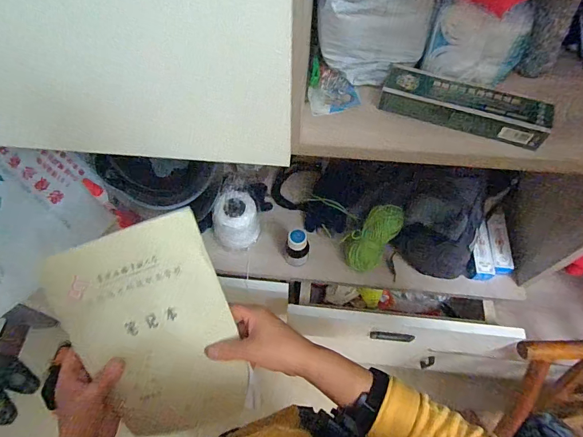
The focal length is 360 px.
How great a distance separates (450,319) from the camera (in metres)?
0.707

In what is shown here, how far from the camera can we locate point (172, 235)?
404 millimetres

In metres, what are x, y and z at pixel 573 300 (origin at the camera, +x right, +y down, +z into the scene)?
(0.787, 0.233, 1.049)

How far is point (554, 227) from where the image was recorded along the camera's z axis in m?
0.571

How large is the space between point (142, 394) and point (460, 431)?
0.353 m

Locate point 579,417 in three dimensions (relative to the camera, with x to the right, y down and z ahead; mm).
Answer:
(760, 530, 981)

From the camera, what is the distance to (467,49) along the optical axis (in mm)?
385

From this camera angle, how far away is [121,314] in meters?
0.405

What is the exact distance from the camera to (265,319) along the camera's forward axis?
1.408 ft

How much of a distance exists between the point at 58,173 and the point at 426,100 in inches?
23.49

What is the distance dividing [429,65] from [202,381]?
0.444 meters

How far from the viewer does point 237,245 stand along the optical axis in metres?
0.640

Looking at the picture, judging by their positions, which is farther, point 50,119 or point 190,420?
point 50,119

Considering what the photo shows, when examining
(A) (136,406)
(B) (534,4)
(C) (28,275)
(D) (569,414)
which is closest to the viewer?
(B) (534,4)

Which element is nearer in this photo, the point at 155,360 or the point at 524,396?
the point at 155,360

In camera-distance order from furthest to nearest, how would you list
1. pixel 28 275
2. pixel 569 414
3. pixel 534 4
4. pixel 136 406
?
pixel 569 414, pixel 28 275, pixel 136 406, pixel 534 4

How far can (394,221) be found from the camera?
2.008ft

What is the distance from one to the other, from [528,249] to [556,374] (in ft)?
1.435

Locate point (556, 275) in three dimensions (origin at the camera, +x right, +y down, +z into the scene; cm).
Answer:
(75.0, 16.5, 106.4)

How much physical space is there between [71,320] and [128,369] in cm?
8.6

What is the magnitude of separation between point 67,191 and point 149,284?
1.121 feet

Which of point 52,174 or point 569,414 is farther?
point 569,414

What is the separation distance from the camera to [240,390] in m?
0.431
